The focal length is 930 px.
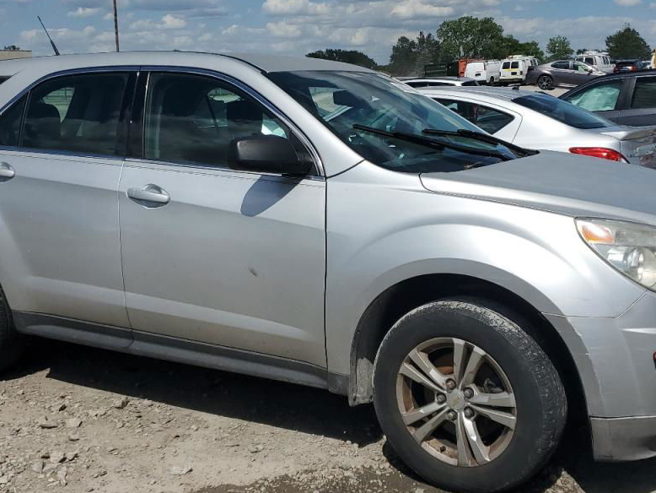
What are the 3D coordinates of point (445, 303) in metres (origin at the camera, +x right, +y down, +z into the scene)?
(0.48, 0.23, 3.76)

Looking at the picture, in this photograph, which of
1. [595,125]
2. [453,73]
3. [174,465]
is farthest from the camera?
[453,73]

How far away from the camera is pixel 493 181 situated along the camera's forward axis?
3.93 meters

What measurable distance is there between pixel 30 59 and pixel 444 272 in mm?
2918

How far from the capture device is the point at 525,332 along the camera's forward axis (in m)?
3.63

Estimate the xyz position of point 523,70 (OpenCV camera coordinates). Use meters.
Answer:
(12.49, -11.24, 59.24)

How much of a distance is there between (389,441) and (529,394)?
2.40ft

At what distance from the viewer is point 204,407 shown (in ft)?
16.5

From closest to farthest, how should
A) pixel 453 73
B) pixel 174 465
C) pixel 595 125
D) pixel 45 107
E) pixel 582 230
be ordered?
pixel 582 230
pixel 174 465
pixel 45 107
pixel 595 125
pixel 453 73

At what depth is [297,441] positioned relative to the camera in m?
4.51

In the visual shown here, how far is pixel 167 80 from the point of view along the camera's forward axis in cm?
470

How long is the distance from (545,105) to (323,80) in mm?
4939

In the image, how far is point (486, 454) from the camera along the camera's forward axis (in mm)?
3746

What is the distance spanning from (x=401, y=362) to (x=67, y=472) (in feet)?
5.47

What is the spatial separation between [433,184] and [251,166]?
809mm

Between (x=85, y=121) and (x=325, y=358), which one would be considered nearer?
(x=325, y=358)

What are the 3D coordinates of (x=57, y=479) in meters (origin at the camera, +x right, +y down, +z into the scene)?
(-1.23, 1.06, 4.21)

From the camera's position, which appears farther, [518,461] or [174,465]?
[174,465]

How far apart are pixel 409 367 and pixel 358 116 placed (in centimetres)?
130

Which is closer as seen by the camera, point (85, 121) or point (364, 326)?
point (364, 326)

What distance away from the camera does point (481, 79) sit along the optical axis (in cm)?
4672

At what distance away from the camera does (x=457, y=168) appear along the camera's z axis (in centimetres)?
419

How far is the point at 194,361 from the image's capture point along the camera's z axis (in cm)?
456
